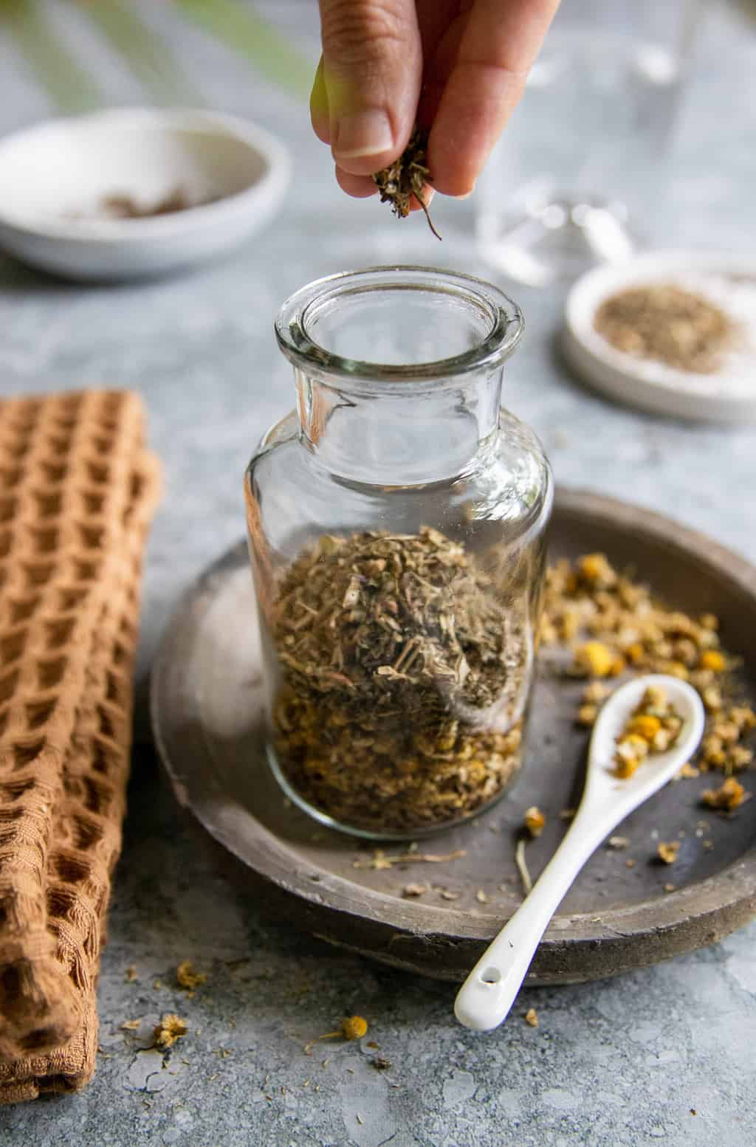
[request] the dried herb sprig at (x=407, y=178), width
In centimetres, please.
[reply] 1.2
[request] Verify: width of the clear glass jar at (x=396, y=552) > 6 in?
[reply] No.
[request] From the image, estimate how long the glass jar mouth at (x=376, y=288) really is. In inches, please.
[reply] 2.1
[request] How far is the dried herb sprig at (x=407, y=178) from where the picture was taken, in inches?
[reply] 12.7
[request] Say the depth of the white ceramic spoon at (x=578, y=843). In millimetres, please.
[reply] 335
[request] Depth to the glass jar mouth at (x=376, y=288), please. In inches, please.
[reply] 13.3
